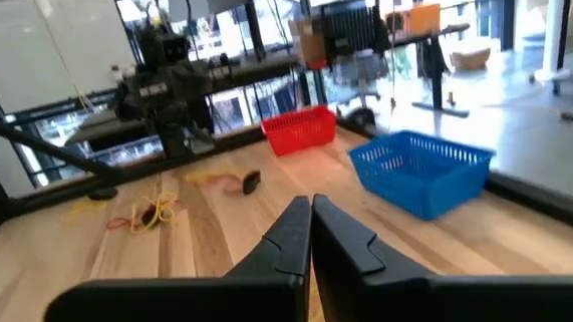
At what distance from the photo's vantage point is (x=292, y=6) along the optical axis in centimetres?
343.7

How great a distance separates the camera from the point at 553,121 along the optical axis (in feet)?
8.098

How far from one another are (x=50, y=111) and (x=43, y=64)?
1.305ft

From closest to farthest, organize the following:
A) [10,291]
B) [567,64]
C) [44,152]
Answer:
[10,291], [44,152], [567,64]

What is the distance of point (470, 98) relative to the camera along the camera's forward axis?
131.76 inches

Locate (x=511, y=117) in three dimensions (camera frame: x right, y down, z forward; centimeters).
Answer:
(187.2, -36.0, 270.9)

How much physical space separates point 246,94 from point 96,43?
1.481 metres

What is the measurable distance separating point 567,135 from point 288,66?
7.341ft

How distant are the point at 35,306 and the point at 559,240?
0.567 m

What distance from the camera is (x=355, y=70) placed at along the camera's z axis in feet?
11.125

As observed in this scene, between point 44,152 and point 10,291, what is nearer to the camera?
point 10,291

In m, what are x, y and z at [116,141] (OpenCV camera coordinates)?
(-0.520, -0.059, 0.987)

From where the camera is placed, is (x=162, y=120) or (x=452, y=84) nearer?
(x=162, y=120)

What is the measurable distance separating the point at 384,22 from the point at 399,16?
55.9cm

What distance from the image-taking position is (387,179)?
402 millimetres

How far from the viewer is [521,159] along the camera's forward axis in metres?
2.083

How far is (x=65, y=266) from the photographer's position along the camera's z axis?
44.4 centimetres

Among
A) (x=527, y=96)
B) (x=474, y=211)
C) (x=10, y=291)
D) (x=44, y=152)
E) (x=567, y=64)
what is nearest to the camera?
(x=474, y=211)

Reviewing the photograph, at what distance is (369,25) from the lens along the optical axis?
2344mm

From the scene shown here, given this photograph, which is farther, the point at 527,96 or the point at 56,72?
the point at 527,96

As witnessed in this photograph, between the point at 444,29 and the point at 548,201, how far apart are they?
112.29 inches

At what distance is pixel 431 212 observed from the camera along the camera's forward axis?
1.197 feet

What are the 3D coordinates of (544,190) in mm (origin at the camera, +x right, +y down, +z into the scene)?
(287, 32, 363)
